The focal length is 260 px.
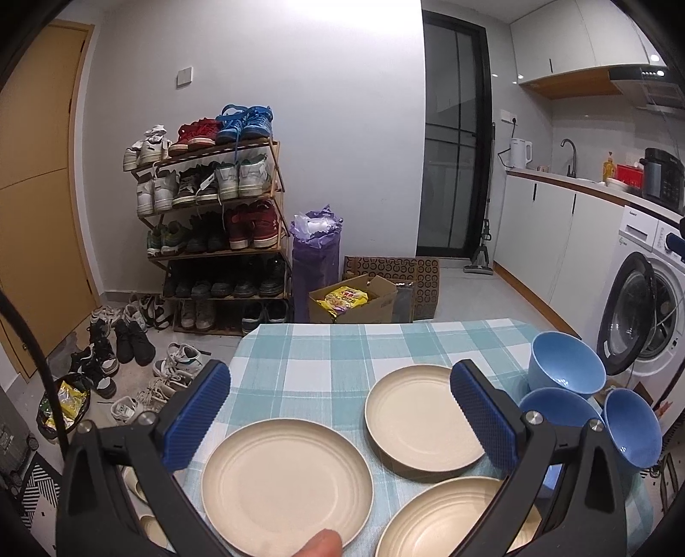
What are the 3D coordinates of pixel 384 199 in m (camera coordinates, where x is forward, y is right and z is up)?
(1.179, 0.208, 0.401)

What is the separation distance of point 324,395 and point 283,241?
0.834 meters

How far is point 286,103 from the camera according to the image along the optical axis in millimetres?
967

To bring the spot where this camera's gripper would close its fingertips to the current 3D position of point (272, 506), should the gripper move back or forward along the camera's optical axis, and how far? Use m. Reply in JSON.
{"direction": "forward", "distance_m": 0.079}

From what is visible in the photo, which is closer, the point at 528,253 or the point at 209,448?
the point at 209,448

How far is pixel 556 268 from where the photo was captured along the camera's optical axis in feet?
3.997

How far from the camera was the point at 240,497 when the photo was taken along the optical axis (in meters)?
0.211

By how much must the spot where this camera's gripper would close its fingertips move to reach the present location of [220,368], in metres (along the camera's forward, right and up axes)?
(-0.034, -0.049, 0.000)

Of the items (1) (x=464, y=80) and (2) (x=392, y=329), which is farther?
(1) (x=464, y=80)

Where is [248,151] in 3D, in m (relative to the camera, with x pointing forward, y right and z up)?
(0.954, -0.385, 0.557)

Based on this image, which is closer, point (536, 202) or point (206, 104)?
point (206, 104)

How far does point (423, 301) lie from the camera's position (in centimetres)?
130.3

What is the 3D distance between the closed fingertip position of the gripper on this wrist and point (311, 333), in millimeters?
405

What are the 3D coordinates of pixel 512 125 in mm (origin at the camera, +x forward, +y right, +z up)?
(1473, 1375, 1266)

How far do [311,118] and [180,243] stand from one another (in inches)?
31.51

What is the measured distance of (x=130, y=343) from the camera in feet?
3.136

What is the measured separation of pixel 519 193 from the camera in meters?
1.531

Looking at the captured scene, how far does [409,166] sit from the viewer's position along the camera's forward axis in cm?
110.9

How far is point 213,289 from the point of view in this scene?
1067 mm

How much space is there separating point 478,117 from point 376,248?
56.16 inches

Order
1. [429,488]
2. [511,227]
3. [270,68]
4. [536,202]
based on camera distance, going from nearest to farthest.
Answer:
1. [429,488]
2. [270,68]
3. [536,202]
4. [511,227]

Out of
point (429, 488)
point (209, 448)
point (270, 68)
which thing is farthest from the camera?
point (270, 68)

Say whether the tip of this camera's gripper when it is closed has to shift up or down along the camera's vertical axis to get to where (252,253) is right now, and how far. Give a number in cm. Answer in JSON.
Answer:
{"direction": "up", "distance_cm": 16.1}

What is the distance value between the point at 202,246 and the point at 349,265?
0.680 m

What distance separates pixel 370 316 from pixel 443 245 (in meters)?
1.320

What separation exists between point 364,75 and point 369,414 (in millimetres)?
1268

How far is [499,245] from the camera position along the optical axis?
1.890 meters
